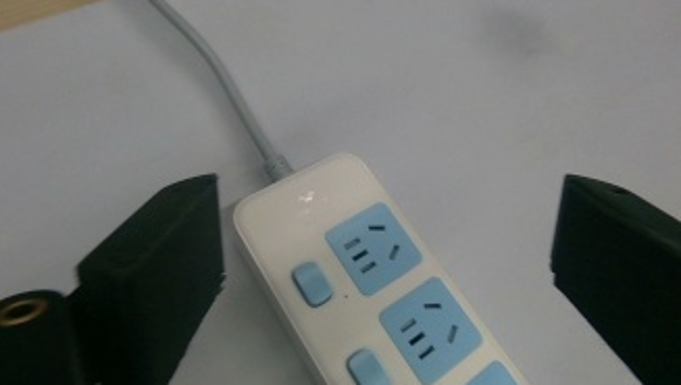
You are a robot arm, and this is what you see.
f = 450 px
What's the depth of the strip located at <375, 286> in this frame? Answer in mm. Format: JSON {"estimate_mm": 197}
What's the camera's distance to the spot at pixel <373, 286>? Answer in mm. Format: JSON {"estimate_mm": 197}
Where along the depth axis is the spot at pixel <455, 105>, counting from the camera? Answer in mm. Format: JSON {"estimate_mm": 288}
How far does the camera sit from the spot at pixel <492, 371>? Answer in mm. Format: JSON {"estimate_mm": 188}
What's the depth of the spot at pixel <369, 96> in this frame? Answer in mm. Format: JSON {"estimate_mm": 281}
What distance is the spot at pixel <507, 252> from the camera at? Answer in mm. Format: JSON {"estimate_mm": 247}
